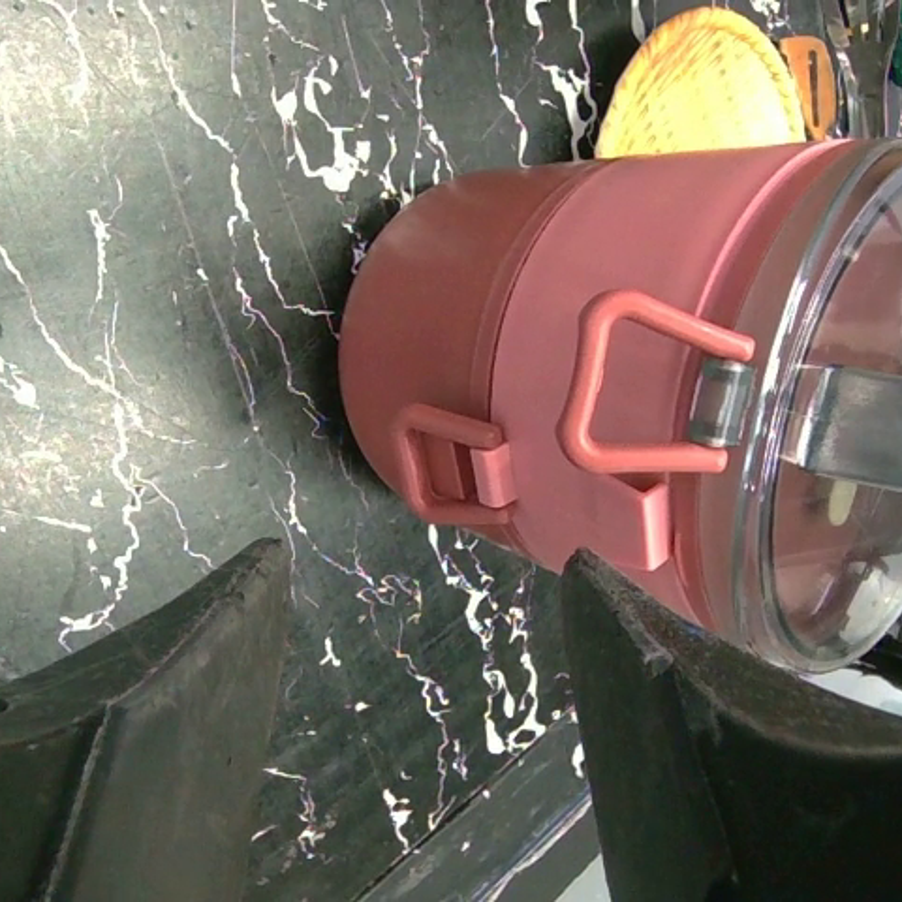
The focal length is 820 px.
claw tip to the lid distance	127 millimetres
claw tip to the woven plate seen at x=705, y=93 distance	350 millimetres
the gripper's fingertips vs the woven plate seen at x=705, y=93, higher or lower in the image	lower
